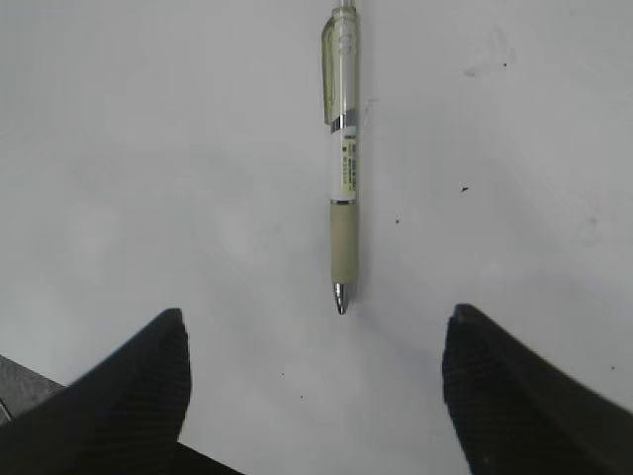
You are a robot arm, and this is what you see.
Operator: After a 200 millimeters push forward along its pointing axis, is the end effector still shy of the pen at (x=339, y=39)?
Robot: no
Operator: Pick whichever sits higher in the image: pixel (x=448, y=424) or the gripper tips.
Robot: the gripper tips
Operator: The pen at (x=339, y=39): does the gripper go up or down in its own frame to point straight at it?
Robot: up
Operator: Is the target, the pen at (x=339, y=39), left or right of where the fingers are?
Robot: right
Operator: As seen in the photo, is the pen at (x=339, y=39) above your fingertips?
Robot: yes
